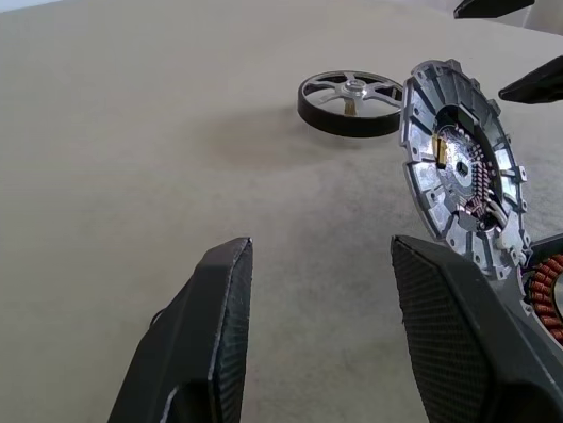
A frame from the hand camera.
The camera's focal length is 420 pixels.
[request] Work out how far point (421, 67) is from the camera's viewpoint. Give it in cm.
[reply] 15.7 centimeters
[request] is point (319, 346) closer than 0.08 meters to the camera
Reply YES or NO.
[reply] NO
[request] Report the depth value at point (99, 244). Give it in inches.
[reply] 7.6 inches
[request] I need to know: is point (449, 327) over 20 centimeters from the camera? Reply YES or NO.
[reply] NO
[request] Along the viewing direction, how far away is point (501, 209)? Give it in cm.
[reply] 16.7 centimeters
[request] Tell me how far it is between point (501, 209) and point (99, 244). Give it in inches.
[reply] 6.9 inches
